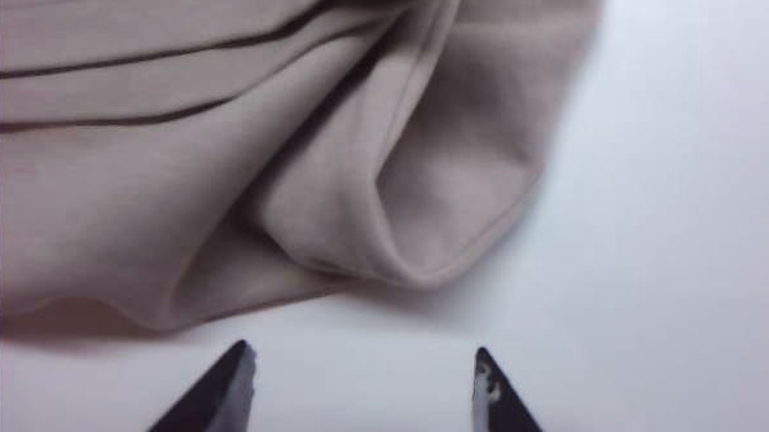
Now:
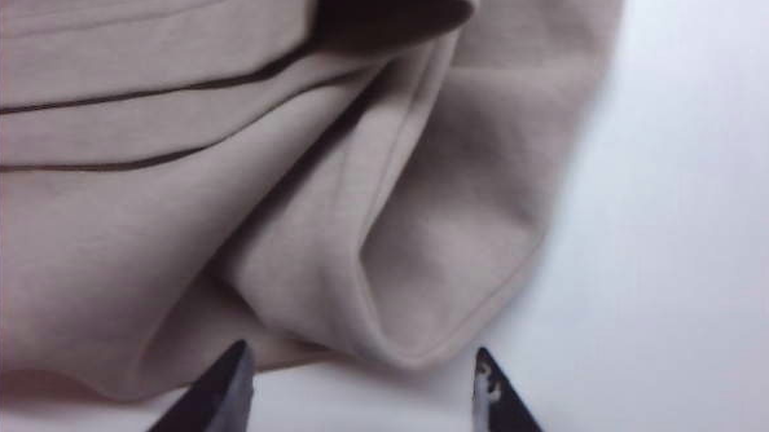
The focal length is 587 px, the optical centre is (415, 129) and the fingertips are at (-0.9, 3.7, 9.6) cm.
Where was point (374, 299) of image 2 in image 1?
[389, 221]
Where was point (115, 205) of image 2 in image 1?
[148, 153]
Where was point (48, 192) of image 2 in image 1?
[83, 144]
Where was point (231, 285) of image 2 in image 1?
[257, 223]
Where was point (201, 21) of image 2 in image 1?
out of view
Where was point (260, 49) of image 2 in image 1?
[282, 8]
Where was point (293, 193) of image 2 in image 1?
[313, 136]
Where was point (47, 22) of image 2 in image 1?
out of view
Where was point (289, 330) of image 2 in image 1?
[312, 257]
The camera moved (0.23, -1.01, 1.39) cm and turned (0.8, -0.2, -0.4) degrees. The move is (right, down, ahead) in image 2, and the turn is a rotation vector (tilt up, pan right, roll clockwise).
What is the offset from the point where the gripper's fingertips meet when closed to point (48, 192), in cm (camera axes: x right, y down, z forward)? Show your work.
In image 1: (83, 144)
Lens distortion: small
Without the rotation = (83, 144) rotated by (-0.8, 0.2, 0.4) degrees = (85, 150)
Parallax in y = 150 - 192 = -42 px
Pixels from centre = 150 - 129 = 21 px
Depth = (focal length * move down - pixels from centre * move ahead) / parallax = (587 * (-1.01) - 21 * 1.39) / (-42) = (-592.87 - 29.19) / (-42) = -622.06 / (-42) = 14.8 cm
Right of the camera = (x - centre x) * depth / focal length = (48 - 415) * 14.8 / 587 = -9.3 cm
Down from the camera = (y - centre y) * depth / focal length = (192 - 129) * 14.8 / 587 = 1.6 cm
From the fingertips = (right, down, depth) - fingertips = (-9.3, 1.6, 14.8) - (-0.9, 3.7, 9.6) = (-8.4, -2.1, 5.2) cm
Would the fingertips close on that exact spot? no
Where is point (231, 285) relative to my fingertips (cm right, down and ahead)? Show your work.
In image 1: (257, 223)
Lens distortion: small
Without the rotation = (257, 223) rotated by (-0.8, 0.2, 0.4) degrees = (258, 230)
Parallax in y = 230 - 285 = -55 px
Pixels from centre = 230 - 129 = 101 px
Depth = (focal length * move down - pixels from centre * move ahead) / parallax = (587 * (-1.01) - 101 * 1.39) / (-55) = (-592.87 - 140.39) / (-55) = -733.26 / (-55) = 13.3 cm
Right of the camera = (x - centre x) * depth / focal length = (231 - 415) * 13.3 / 587 = -4.2 cm
Down from the camera = (y - centre y) * depth / focal length = (285 - 129) * 13.3 / 587 = 3.5 cm
From the fingertips = (right, down, depth) - fingertips = (-4.2, 3.5, 13.3) - (-0.9, 3.7, 9.6) = (-3.3, -0.2, 3.7) cm
Would the fingertips close on that exact spot? no
